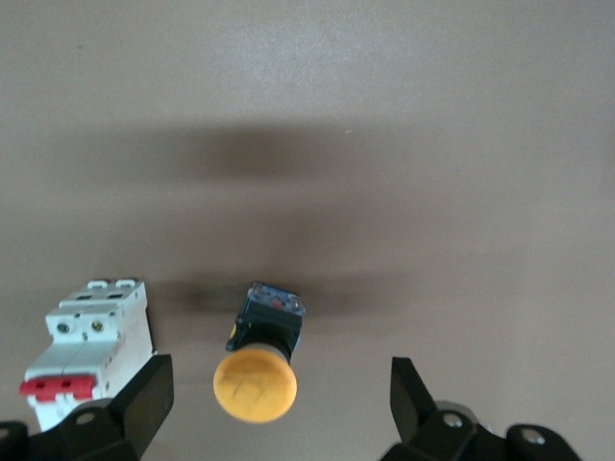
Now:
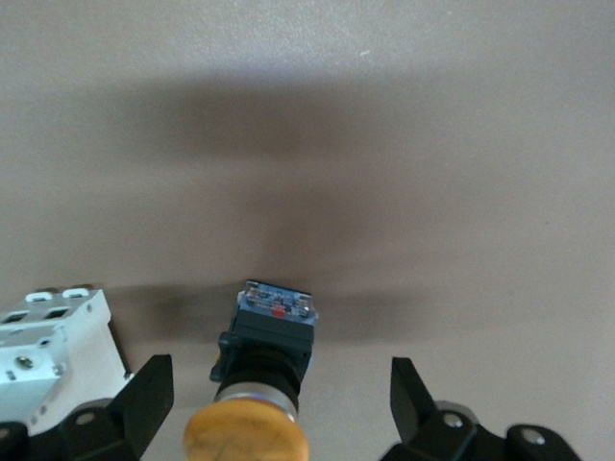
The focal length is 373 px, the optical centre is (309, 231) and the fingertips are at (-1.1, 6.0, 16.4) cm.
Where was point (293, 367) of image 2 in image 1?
[287, 340]
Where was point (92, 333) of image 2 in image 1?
[137, 314]
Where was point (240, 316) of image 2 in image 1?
[250, 305]
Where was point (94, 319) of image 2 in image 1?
[138, 303]
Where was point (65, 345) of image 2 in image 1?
[123, 318]
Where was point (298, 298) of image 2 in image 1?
[291, 297]
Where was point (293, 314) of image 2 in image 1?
[287, 307]
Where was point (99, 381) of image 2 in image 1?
[138, 350]
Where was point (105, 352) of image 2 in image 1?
[142, 330]
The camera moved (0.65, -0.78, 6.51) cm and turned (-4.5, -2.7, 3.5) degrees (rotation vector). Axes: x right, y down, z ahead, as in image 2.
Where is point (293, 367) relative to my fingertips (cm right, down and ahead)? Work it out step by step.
Same point in image 1: (287, 340)
Lens distortion: small
Corrected for the turn = (287, 340) rotated by (4.5, 2.7, -3.5) degrees = (311, 309)
Shift in y = 309 - 367 = -58 px
Pixels from centre = 309 - 231 = 78 px
Depth = (focal length · move down - pixels from centre · move ahead) / shift = (373 · (-0.78) - 78 · 6.51) / (-58) = (-290.94 - 507.78) / (-58) = -798.72 / (-58) = 13.8 cm
Right of the camera = (x - centre x) · depth / focal length = (293 - 309) · 13.8 / 373 = -0.6 cm
Down from the camera = (y - centre y) · depth / focal length = (367 - 231) · 13.8 / 373 = 5.0 cm
Offset = (right, down, depth) - fingertips = (-0.6, 5.0, 13.8) - (-1.1, 6.0, 16.4) = (0.5, -1.0, -2.6) cm
Would closing now pinch that exact spot? maybe
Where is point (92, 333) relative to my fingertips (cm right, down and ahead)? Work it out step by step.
Same point in image 1: (137, 314)
Lens distortion: small
Corrected for the turn = (137, 314) rotated by (4.5, 2.7, -3.5) degrees = (165, 292)
Shift in x = 165 - 92 = 73 px
Pixels from centre = 165 - 309 = -144 px
Depth = (focal length · move right - pixels from centre · move ahead) / shift = (373 · 0.65 - (-144) · 6.51) / 73 = (242.45 - (-937.44)) / 73 = 1179.89 / 73 = 16.2 cm
Right of the camera = (x - centre x) · depth / focal length = (92 - 309) · 16.2 / 373 = -9.4 cm
Down from the camera = (y - centre y) · depth / focal length = (333 - 231) · 16.2 / 373 = 4.4 cm
Offset = (right, down, depth) - fingertips = (-9.4, 4.4, 16.2) - (-1.1, 6.0, 16.4) = (-8.3, -1.6, -0.2) cm
Would closing now pinch that exact spot? no
